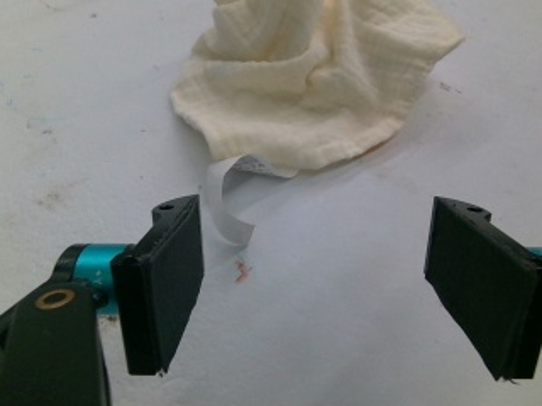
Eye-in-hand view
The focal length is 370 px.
- the spot at pixel <354, 70> ↔ the white tag seen at <217, 200> distance: 111 millimetres.
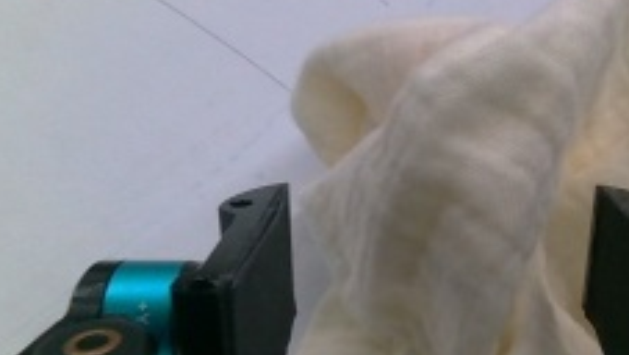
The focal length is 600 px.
- the spot at pixel <184, 320> ↔ the spot at pixel <206, 312> distance: 3 millimetres.
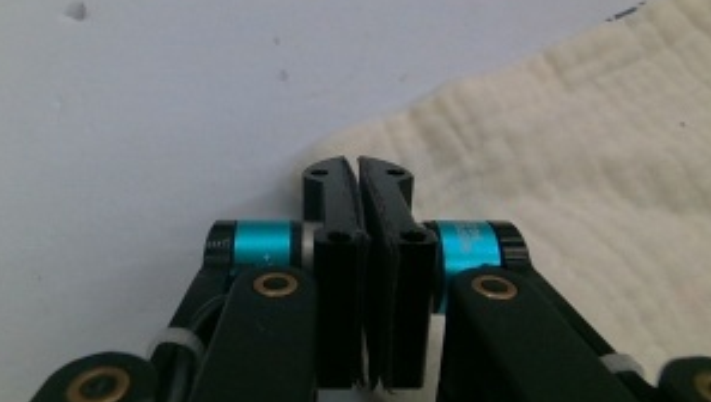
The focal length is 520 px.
- the cloth seen at <633, 108> ↔ the spot at pixel <637, 202> distance: 32 millimetres.
